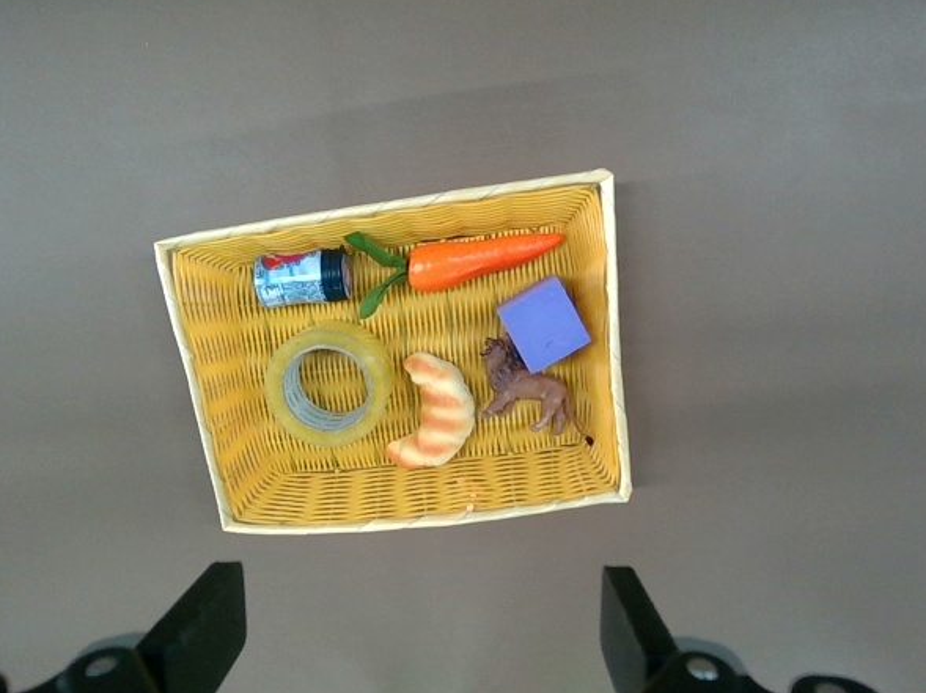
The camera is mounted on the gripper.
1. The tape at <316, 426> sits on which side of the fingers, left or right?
Left
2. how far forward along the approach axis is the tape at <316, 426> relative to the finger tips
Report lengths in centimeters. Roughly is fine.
41 centimeters
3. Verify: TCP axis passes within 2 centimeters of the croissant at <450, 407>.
No
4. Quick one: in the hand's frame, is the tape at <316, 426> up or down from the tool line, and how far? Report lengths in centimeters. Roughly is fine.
Down 5 centimeters
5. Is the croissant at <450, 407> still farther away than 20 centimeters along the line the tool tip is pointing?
Yes
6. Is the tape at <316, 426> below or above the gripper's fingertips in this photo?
Above
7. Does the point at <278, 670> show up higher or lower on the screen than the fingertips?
Lower
